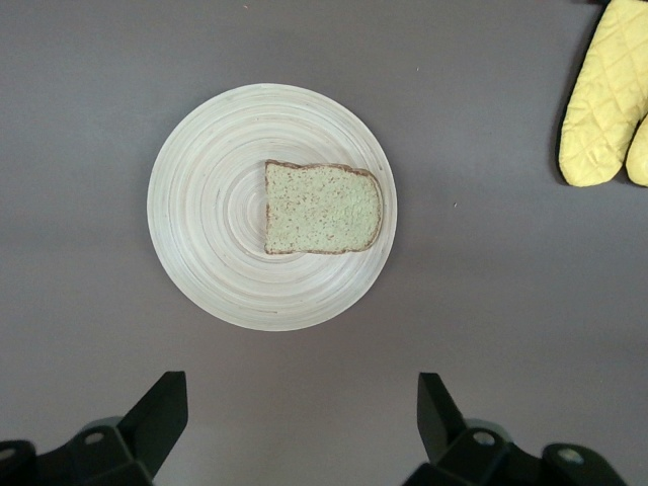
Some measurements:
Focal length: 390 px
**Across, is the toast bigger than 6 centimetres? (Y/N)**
Y

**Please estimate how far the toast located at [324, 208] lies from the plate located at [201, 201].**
15.2 centimetres

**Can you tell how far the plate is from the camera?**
48.6 centimetres

